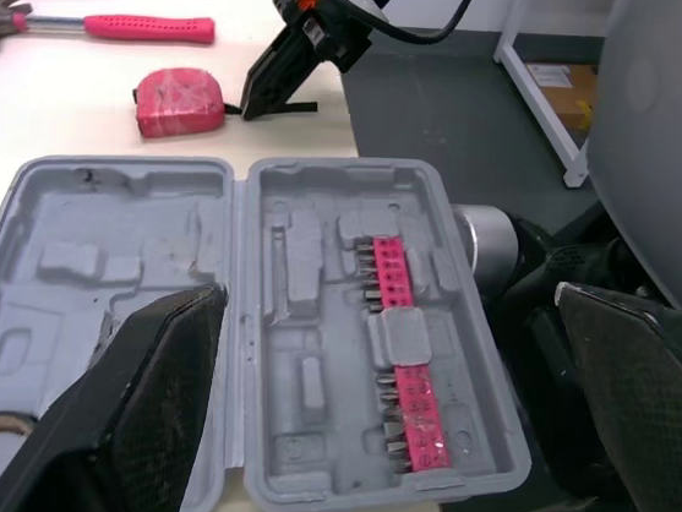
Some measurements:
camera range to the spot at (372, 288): 26.2cm
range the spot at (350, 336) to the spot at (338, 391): 3.0cm
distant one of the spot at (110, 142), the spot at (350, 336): The spot at (110, 142)
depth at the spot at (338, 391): 23.0cm
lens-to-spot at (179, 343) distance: 7.6cm
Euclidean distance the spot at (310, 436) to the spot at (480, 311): 10.3cm
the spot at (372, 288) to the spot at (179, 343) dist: 19.1cm
